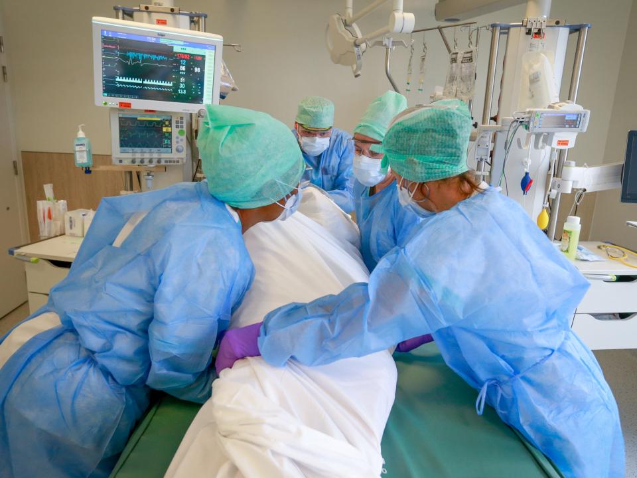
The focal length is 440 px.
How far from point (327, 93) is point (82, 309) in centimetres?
287

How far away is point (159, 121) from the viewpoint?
213cm

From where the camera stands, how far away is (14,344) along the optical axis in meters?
1.23

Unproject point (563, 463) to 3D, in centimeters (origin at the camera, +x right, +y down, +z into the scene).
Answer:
(60, 55, 108)

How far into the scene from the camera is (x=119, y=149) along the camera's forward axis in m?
2.08

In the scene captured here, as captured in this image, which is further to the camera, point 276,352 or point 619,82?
point 619,82

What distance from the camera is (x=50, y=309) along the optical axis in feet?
4.32

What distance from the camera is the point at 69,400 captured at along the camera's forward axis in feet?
3.61

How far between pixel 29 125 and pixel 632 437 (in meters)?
4.41

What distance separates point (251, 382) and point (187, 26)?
1926 mm

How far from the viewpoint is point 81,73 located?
133 inches

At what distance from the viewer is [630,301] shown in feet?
6.91

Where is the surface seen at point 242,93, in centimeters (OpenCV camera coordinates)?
(-61, -116, 354)

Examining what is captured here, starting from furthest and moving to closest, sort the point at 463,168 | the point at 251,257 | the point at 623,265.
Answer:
1. the point at 623,265
2. the point at 251,257
3. the point at 463,168

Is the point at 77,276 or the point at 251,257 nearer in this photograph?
the point at 77,276

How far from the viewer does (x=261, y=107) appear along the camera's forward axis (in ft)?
11.8

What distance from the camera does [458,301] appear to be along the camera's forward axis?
3.15 ft

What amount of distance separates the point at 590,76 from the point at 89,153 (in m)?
3.56

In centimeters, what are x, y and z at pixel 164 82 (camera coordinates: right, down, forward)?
(-70, -71, 202)

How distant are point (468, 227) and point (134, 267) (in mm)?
828

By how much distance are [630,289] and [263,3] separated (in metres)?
3.07

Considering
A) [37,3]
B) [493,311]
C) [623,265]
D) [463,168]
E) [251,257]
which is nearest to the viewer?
[493,311]

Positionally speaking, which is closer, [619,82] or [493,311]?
[493,311]
